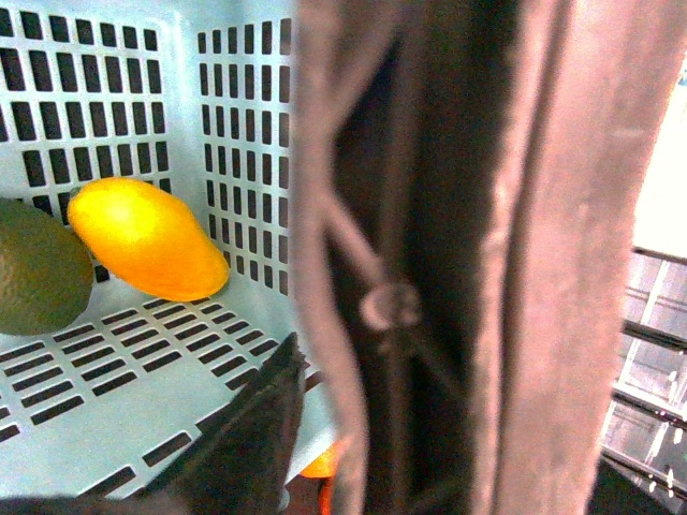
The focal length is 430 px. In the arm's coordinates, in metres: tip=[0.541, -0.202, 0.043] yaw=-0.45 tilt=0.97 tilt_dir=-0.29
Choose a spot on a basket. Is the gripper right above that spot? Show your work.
Basket: pixel (163, 93)
Spot straight below the gripper: (10, 206)
Gap right in the picture ≈ 0.117 m
Gap up in the picture ≈ 0.051 m
Picture right, in the arm's axes = (cos(yaw), sin(yaw)) = (cos(-0.45), sin(-0.45)) = (0.900, -0.435)
Picture up, in the arm's axes = (-sin(yaw), cos(yaw)) = (0.435, 0.900)
Move = gap right * picture right + gap up * picture up = 0.117 * (0.900, -0.435) + 0.051 * (0.435, 0.900) = (0.127, -0.005) m
New position = tip + move = (0.541, -0.202) + (0.127, -0.005) = (0.668, -0.207) m
Length of the move = sqrt(0.127^2 + (-0.005)^2) = 0.127 m
Lined up (within 0.02 m)? 0.127 >= 0.02, so no
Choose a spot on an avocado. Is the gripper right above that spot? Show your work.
Avocado: pixel (46, 268)
Spot straight below the gripper: (10, 206)
Gap right in the picture ≈ 0.002 m
Gap up in the picture ≈ -0.029 m
Picture right, in the arm's axes = (cos(yaw), sin(yaw)) = (cos(-0.45), sin(-0.45)) = (0.900, -0.435)
Picture up, in the arm's axes = (-sin(yaw), cos(yaw)) = (0.435, 0.900)
Move = gap right * picture right + gap up * picture up = 0.002 * (0.900, -0.435) + (-0.029) * (0.435, 0.900) = (-0.011, -0.027) m
New position = tip + move = (0.541, -0.202) + (-0.011, -0.027) = (0.530, -0.229) m
Length of the move = sqrt((-0.011)^2 + (-0.027)^2) = 0.029 m
Lined up (within 0.02 m)? 0.029 >= 0.02, so no
